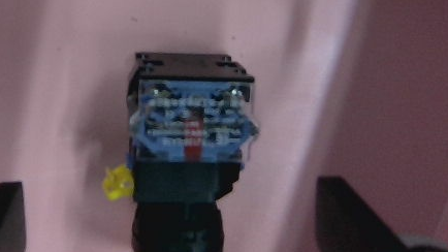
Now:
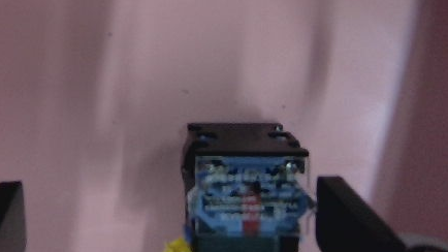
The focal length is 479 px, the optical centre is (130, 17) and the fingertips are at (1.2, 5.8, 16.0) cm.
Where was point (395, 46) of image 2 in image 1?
out of view
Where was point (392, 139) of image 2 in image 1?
[338, 75]
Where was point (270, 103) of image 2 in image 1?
[221, 35]
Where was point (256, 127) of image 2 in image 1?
[204, 57]
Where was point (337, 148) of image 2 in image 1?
[283, 81]
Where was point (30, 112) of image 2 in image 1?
out of view
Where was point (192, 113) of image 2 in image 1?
[140, 42]
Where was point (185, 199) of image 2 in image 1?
[128, 126]
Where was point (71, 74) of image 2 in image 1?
out of view
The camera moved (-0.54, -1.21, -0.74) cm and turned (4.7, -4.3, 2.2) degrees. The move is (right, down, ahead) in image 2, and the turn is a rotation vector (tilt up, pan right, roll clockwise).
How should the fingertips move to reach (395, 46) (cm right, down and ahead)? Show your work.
Same point in image 1: out of view, so can't triangulate
Estimated depth ≈ 16.2 cm
Right of the camera = (x - centre x) × depth / focal length = (395 - 130) × 16.2 / 479 = 9.0 cm
Down from the camera = (y - centre y) × depth / focal length = (46 - 17) × 16.2 / 479 = 1.0 cm
Offset = (right, down, depth) - fingertips = (9.0, 1.0, 16.2) - (1.2, 5.8, 16.0) = (7.8, -4.8, 0.2) cm
Between the fingers? no
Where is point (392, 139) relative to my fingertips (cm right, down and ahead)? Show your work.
Same point in image 1: (338, 75)
Lens distortion: small
With the camera's turn undone = (338, 75) rotated by (-4.7, 4.3, -2.2) degrees = (388, 109)
Parallax in y = 109 - 139 = -30 px
Pixels from centre = 109 - 17 = 92 px
Depth = (focal length × move down - pixels from centre × move ahead) / parallax = (479 × (-1.21) - 92 × (-0.74)) / (-30) = (-579.59 - (-68.08)) / (-30) = -511.51 / (-30) = 17.1 cm
Right of the camera = (x - centre x) × depth / focal length = (392 - 130) × 17.1 / 479 = 9.4 cm
Down from the camera = (y - centre y) × depth / focal length = (139 - 17) × 17.1 / 479 = 4.4 cm
Offset = (right, down, depth) - fingertips = (9.4, 4.4, 17.1) - (1.2, 5.8, 16.0) = (8.2, -1.4, 1.1) cm
Between the fingers? no
